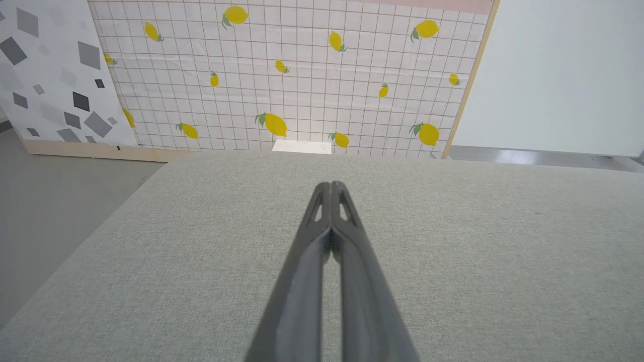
For this image, determine the depth of point (460, 166).
A. 233 millimeters
B. 444 millimeters
Answer: B
So how far away from us is point (270, 41) in this picture?
A. 1657 millimeters
B. 800 millimeters
Answer: B
For point (360, 25) and point (124, 189), whose distance to the camera is larger?
A. point (360, 25)
B. point (124, 189)
Answer: B
What's the depth to point (415, 127)?
A. 464 millimeters
B. 1954 millimeters
C. 952 millimeters
D. 226 millimeters
Answer: C
